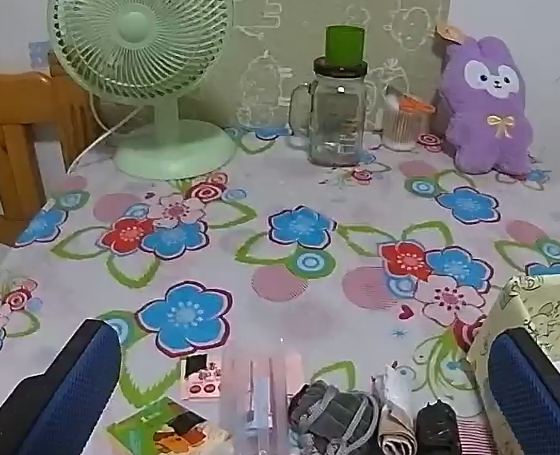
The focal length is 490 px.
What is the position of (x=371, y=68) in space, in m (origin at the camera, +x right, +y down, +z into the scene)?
(0.143, -0.248, 0.734)

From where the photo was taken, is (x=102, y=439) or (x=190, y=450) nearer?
(x=190, y=450)

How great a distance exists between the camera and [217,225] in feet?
1.773

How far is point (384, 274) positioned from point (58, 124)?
577mm

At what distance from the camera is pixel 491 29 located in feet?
2.263

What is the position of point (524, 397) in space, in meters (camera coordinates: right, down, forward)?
(0.049, 0.036, 0.088)

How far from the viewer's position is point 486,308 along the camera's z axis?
428 millimetres

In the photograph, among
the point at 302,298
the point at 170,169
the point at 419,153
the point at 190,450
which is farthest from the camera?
the point at 419,153

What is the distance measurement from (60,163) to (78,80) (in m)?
0.318

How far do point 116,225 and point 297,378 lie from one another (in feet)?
0.948

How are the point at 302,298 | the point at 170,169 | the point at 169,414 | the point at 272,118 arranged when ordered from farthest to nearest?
1. the point at 272,118
2. the point at 170,169
3. the point at 302,298
4. the point at 169,414

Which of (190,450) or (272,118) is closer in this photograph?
(190,450)

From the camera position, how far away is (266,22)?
0.697 m

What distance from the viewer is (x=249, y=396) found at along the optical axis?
0.317 metres

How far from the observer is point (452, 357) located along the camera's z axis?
0.381m

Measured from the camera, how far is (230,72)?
740 millimetres

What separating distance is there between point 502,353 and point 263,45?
2.272ft

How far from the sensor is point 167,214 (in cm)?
56.0

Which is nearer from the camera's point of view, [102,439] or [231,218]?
[102,439]

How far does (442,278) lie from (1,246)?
583 mm

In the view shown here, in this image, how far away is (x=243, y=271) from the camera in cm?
47.5

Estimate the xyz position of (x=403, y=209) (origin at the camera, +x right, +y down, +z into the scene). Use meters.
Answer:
(0.147, -0.021, 0.575)

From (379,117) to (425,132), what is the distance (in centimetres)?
8.3
